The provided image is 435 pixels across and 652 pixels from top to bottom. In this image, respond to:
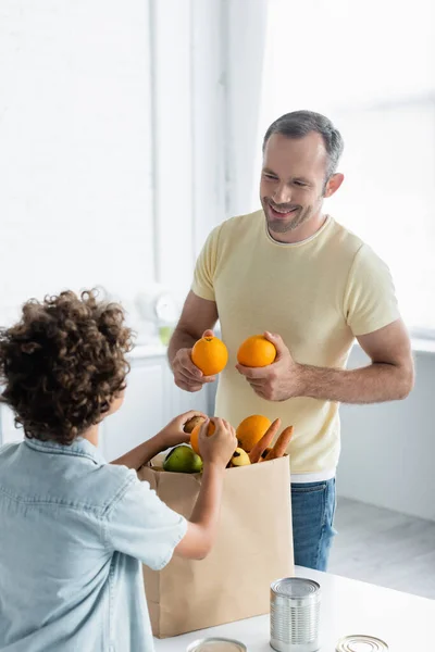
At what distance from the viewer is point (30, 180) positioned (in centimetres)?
376

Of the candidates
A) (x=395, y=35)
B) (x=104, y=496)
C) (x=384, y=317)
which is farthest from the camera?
(x=395, y=35)

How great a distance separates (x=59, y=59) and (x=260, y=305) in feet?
8.31

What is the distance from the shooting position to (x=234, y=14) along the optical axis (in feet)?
14.4

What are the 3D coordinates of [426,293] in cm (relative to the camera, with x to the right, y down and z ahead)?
(97, -15, 379)

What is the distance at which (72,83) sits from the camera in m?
3.90

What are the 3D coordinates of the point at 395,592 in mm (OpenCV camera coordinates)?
(296, 444, 1365)

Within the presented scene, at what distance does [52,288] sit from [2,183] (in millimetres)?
542

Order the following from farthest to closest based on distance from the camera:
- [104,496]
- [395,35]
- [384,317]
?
[395,35], [384,317], [104,496]

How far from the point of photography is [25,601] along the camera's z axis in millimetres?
1002

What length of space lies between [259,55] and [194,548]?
356 cm

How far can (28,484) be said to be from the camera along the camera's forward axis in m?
1.01

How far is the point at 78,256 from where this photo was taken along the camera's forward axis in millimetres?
3971

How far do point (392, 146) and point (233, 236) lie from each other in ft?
7.15

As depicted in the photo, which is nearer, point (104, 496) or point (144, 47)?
point (104, 496)

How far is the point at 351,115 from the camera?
400 cm

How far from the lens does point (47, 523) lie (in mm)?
991

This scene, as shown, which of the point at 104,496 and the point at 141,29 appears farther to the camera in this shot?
the point at 141,29

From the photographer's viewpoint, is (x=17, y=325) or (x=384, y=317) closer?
(x=17, y=325)

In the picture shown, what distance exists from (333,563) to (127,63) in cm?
259

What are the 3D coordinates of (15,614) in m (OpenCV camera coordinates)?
(-0.25, 0.35, 1.01)

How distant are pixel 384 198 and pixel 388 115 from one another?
0.38 meters

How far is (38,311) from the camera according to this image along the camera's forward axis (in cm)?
102
